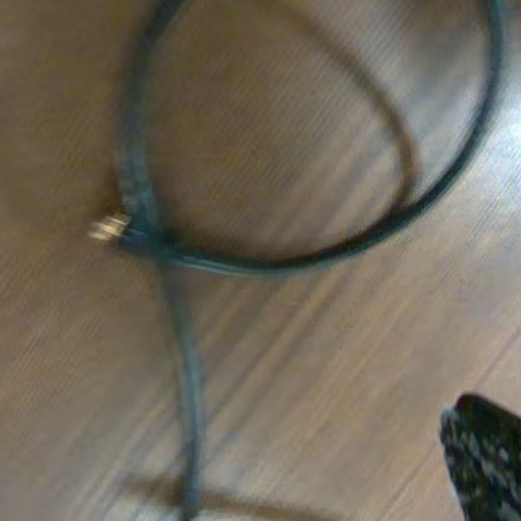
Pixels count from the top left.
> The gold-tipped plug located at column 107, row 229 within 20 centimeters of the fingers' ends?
yes
